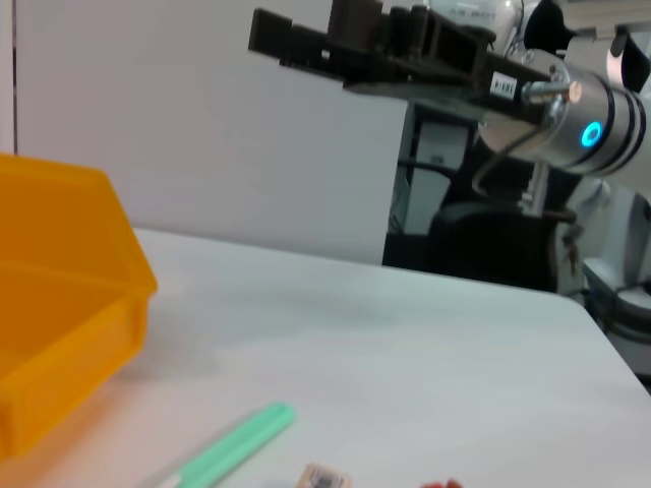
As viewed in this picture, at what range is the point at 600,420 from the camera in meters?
0.397

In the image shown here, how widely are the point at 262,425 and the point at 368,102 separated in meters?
0.385

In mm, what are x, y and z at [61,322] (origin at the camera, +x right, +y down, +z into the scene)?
(-146, 43, 355)

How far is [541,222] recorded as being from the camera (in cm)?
140.0

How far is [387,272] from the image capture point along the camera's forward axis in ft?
2.033

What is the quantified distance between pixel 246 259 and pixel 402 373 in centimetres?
23.5

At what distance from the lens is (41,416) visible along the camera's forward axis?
0.262 metres

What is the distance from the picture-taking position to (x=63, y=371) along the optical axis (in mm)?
275

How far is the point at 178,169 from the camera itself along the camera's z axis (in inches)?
25.63

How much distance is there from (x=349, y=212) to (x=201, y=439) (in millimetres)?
364

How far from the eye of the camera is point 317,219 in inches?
25.80

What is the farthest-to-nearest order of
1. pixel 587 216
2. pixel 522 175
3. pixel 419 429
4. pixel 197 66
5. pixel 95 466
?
pixel 587 216, pixel 522 175, pixel 197 66, pixel 419 429, pixel 95 466

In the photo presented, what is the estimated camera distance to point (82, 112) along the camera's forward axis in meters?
0.642

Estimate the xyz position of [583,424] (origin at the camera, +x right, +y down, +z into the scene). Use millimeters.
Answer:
(164, 111, 389)

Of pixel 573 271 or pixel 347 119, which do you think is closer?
pixel 347 119

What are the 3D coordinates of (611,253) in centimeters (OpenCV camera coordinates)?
(116.9, 2.7, 249.5)

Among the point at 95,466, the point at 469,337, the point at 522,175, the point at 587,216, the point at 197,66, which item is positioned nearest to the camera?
the point at 95,466

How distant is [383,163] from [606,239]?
86.70 inches

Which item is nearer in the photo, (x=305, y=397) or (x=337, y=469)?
(x=337, y=469)

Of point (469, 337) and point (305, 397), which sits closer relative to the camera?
point (305, 397)

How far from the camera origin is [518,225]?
1.403 m

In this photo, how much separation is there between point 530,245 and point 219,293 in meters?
1.062

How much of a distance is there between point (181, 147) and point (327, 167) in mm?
152
